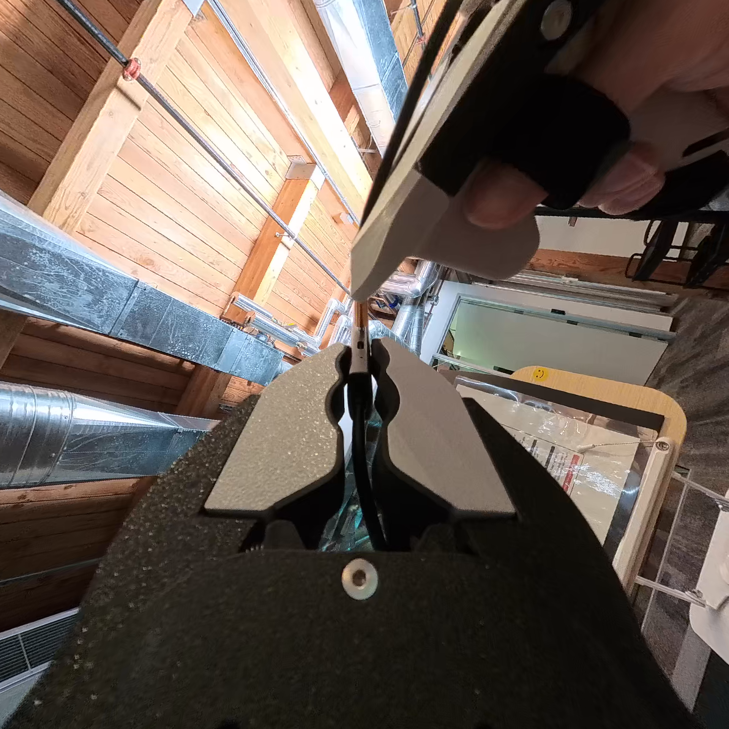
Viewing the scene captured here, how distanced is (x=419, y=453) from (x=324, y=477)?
0.079ft

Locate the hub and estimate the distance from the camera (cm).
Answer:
(360, 352), 12.4 cm

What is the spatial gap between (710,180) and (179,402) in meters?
2.989

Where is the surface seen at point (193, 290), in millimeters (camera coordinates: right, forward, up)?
(-1335, 2392, 578)

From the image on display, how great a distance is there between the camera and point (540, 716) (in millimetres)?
37

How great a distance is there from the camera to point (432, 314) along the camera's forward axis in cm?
453.8

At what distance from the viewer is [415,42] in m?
3.406

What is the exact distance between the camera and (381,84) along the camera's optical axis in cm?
222.2

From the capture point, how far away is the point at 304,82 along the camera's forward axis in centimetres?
204.2

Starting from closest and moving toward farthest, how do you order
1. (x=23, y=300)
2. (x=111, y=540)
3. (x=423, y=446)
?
(x=423, y=446)
(x=23, y=300)
(x=111, y=540)

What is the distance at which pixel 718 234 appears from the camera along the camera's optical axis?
5.925 ft

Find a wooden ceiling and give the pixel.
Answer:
(189, 165)

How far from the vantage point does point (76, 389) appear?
199.0cm

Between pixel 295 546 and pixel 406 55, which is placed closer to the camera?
pixel 295 546

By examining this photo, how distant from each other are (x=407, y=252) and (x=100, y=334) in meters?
2.582

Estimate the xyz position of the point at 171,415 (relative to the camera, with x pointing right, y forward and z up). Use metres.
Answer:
(-1.285, 2.039, -0.340)

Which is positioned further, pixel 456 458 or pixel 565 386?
pixel 565 386

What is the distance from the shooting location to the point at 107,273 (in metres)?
1.441

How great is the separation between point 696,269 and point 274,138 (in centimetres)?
320.2
